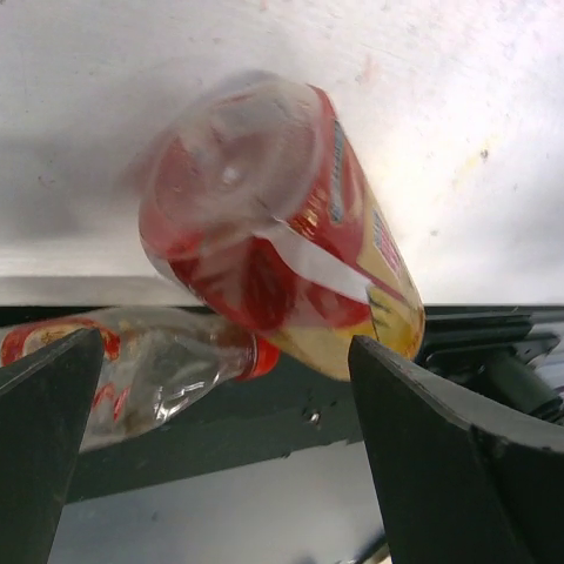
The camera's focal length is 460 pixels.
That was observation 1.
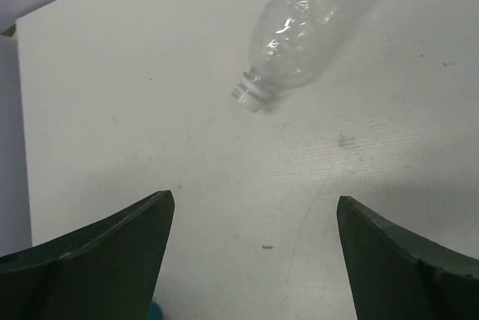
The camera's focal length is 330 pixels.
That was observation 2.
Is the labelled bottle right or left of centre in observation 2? Right
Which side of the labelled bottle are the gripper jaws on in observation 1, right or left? Right
